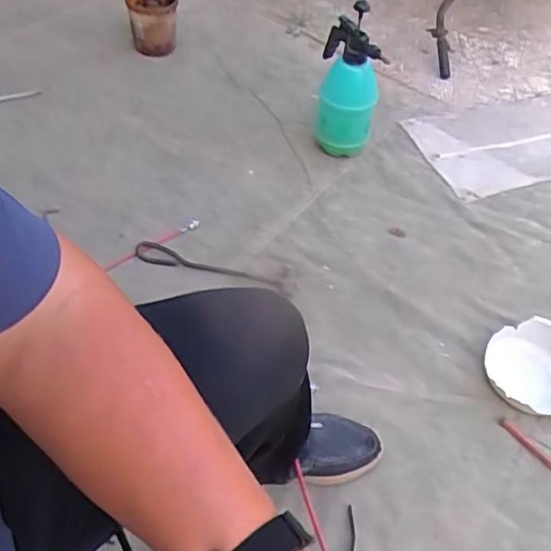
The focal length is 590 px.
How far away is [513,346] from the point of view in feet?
3.272

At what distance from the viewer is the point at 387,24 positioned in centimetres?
173.5

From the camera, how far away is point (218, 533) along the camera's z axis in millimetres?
305

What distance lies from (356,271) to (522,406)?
14.94 inches

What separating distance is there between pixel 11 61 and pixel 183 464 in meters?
1.363

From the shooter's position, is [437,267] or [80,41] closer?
[437,267]

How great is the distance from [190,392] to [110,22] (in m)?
1.402

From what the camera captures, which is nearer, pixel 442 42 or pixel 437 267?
pixel 437 267

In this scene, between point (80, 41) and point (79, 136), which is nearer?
point (79, 136)

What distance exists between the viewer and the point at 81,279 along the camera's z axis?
331 mm

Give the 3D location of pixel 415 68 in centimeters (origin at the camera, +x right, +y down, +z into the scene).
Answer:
(38.7, -57.3, 162.0)

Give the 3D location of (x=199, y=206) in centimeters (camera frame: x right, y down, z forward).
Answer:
(-15.2, -13.9, 119.5)

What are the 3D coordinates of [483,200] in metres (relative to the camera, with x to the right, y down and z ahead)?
(0.444, -0.161, 1.249)

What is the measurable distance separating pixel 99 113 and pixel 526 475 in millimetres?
1105

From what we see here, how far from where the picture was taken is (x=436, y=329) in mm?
1062

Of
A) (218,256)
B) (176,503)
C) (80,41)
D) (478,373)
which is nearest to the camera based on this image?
(176,503)

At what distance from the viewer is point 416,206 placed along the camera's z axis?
1.248m

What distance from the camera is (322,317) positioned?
105.8 cm

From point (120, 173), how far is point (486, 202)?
77.7 cm

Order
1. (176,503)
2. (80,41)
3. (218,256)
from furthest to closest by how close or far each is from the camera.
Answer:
(80,41)
(218,256)
(176,503)

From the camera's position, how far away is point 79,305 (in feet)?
1.065

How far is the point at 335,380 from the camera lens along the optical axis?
0.985 metres

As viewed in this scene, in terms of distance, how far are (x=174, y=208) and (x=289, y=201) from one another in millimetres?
240
